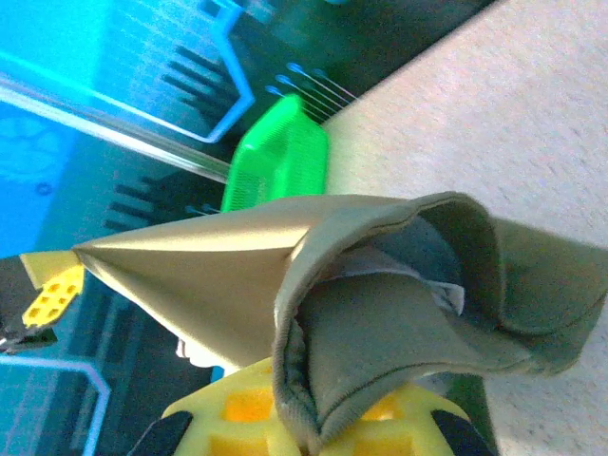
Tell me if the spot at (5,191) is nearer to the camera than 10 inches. no
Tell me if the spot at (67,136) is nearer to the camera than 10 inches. no
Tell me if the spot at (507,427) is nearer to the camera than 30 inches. yes
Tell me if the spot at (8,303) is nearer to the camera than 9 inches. no
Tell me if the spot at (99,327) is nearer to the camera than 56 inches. yes
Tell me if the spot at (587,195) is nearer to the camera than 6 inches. no
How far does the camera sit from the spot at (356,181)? 23.2 inches
